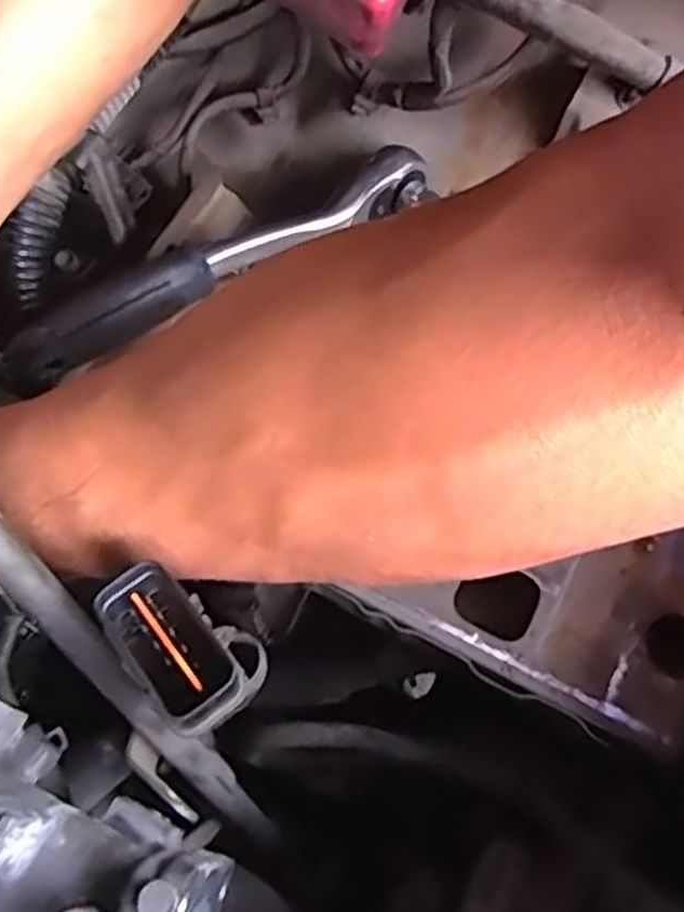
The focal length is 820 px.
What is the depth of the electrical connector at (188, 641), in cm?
21.9
